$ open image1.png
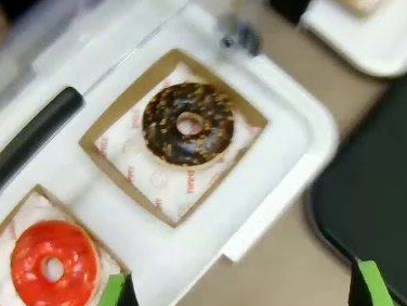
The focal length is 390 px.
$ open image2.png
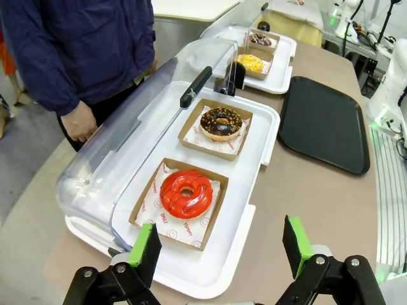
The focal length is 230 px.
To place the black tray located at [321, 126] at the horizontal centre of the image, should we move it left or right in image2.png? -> left
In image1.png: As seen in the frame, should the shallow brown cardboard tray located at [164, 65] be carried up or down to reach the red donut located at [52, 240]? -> down
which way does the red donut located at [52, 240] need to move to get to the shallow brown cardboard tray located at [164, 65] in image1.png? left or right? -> right
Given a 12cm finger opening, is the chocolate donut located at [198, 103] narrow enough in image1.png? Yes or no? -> Yes
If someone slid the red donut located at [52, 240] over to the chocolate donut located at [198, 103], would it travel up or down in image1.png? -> up
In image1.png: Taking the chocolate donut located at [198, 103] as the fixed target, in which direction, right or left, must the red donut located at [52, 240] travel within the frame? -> right
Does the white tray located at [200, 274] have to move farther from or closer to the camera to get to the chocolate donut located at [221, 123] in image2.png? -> farther
